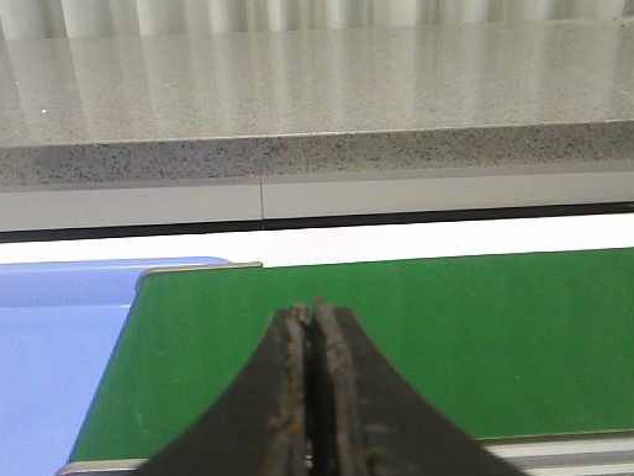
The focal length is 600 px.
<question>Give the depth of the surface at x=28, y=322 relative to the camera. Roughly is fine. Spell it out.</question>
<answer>forty-five centimetres</answer>
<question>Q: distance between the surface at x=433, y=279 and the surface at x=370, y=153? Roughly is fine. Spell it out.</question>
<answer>twenty-one centimetres</answer>
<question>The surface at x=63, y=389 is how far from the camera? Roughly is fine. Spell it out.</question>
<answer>thirty-nine centimetres</answer>
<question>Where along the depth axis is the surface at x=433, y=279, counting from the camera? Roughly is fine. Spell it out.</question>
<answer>thirty-seven centimetres</answer>
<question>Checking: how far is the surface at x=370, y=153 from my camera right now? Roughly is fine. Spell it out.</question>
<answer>fifty-five centimetres</answer>
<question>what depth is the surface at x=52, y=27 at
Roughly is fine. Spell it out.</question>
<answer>one hundred four centimetres</answer>
